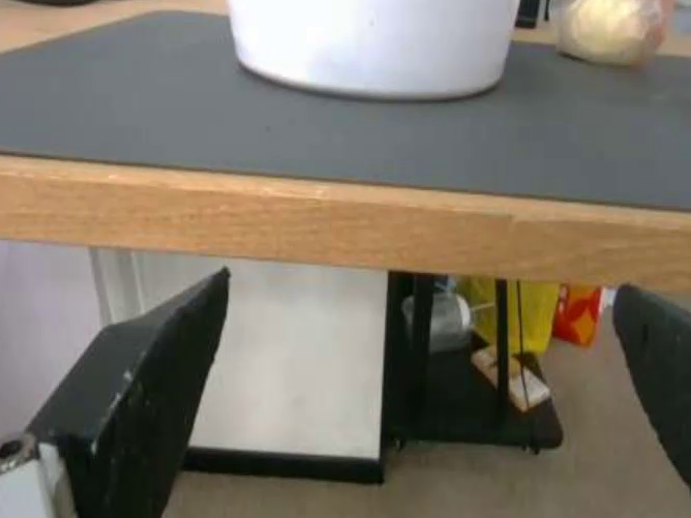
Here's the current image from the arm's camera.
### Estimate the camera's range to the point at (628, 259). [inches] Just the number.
7.9

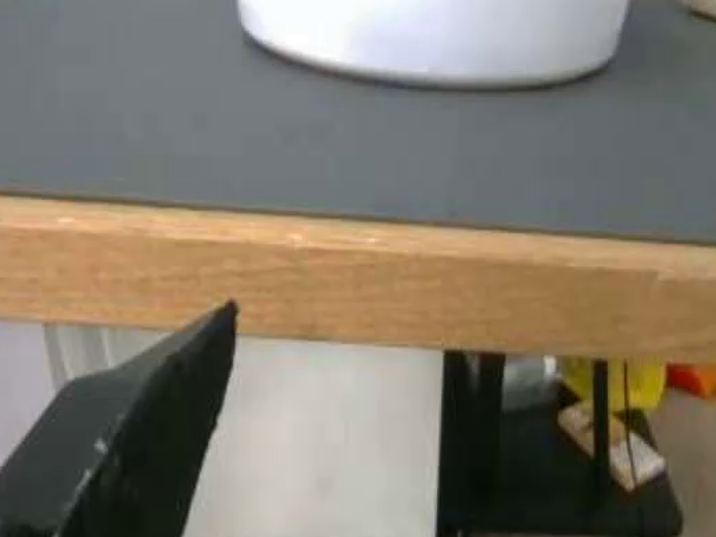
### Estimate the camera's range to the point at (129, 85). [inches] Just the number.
11.2

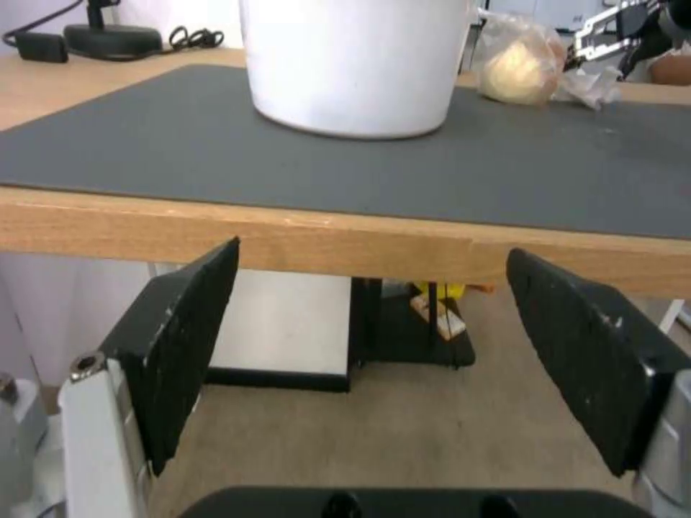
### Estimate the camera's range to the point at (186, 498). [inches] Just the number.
34.3

